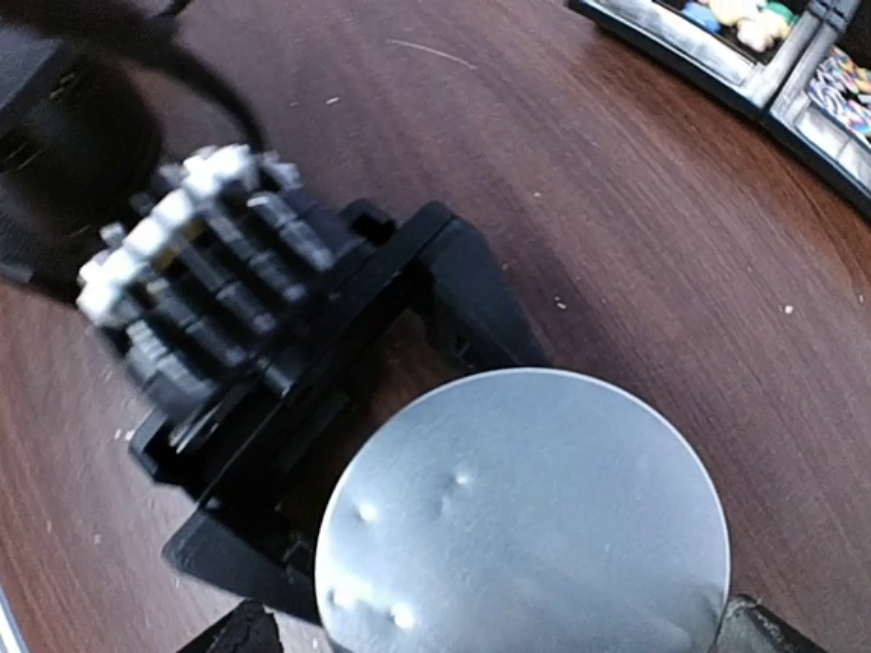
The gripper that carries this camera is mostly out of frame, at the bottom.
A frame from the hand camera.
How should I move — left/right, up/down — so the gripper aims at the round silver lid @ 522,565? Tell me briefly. That's 0.2 inches to the right and 0.6 inches up.
